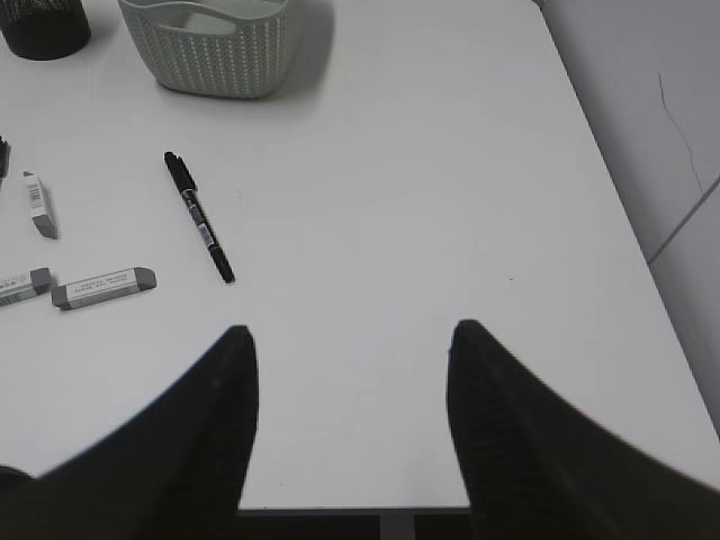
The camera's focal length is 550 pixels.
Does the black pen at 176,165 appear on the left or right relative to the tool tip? left
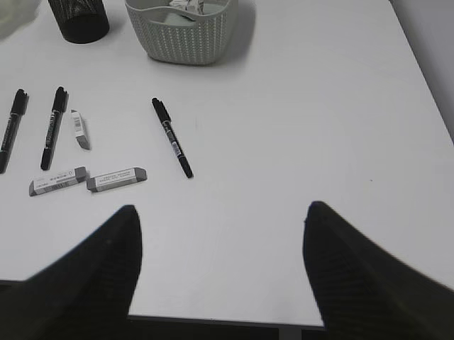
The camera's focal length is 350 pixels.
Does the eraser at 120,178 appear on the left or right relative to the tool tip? left
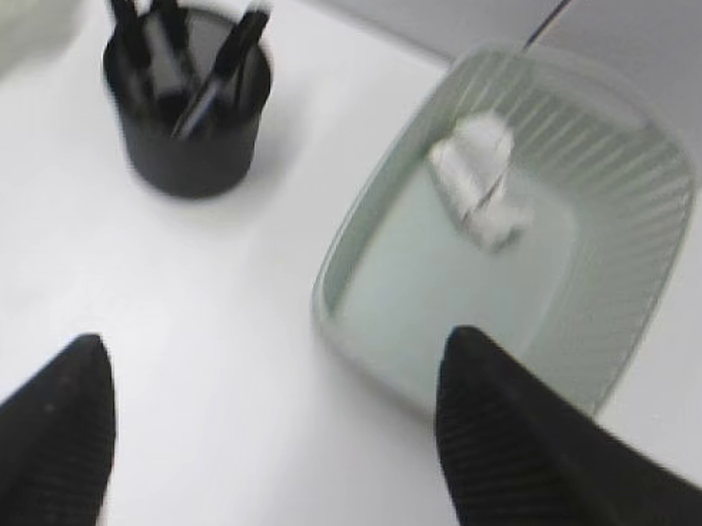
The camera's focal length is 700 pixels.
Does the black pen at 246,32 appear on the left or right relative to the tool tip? left
